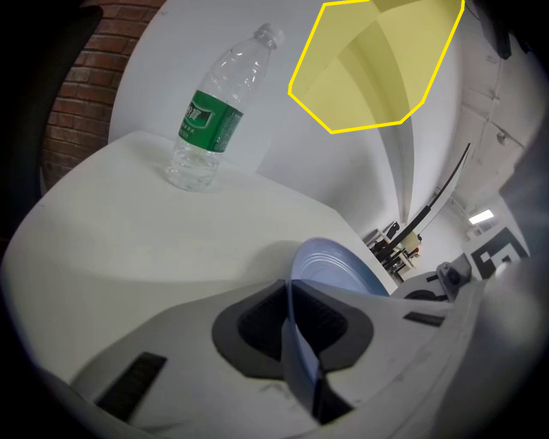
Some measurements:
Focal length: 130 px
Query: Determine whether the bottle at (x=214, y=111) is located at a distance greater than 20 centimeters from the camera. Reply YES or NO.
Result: NO
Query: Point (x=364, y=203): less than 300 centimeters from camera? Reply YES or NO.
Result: YES
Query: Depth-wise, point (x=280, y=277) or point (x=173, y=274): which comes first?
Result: Point (x=173, y=274)
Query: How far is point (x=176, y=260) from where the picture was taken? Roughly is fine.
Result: ~9 centimeters
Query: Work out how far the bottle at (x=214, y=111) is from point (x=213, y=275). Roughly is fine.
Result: ~16 centimeters
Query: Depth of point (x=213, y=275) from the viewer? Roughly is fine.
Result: ~10 centimeters
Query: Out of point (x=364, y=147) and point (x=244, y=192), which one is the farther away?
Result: Point (x=364, y=147)
